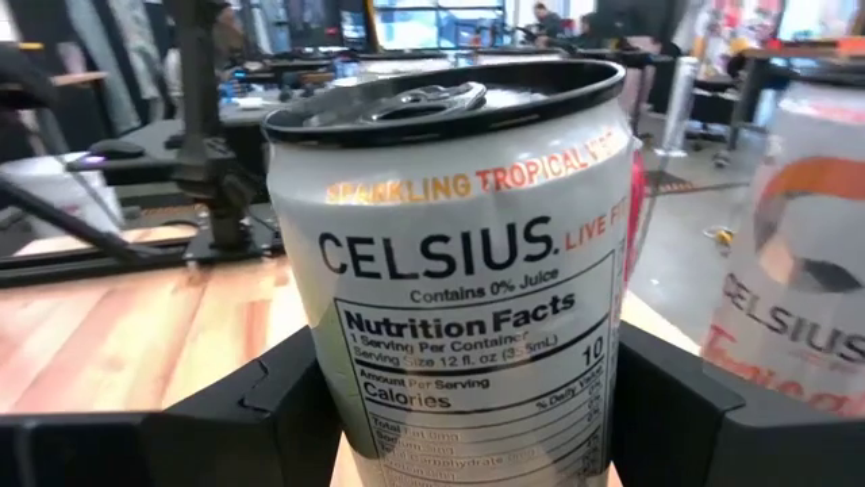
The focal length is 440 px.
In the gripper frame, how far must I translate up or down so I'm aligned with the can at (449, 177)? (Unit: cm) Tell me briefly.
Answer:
Just 4.5 centimeters up.
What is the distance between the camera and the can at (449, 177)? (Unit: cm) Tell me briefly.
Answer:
I'd estimate 5.3 centimeters.
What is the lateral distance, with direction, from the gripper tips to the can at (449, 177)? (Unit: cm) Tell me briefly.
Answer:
From here, 0.8 centimeters left.
